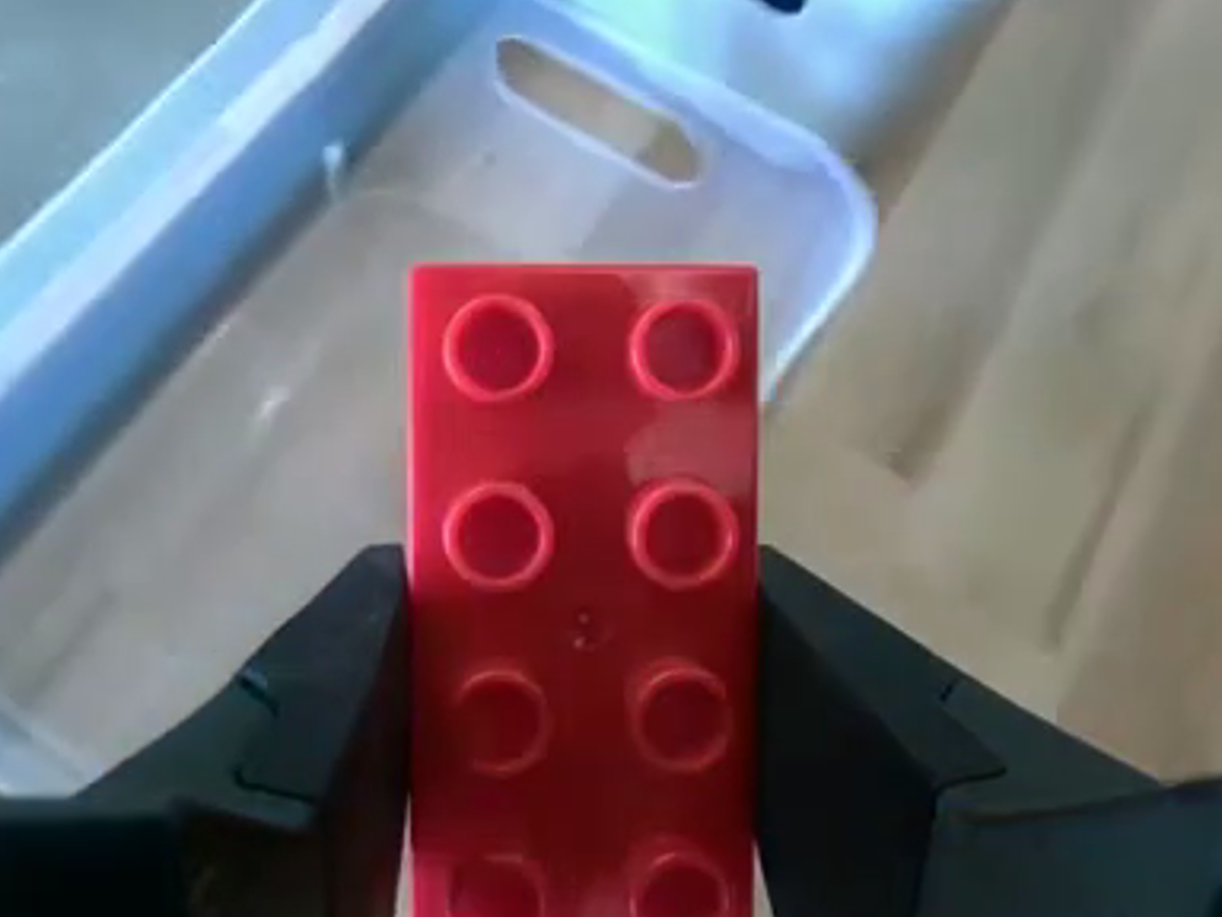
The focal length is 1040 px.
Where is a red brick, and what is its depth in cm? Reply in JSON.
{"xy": [587, 606], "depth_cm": 9.0}
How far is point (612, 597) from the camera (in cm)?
9.0
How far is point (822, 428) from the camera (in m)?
0.278
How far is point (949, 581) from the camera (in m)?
0.263
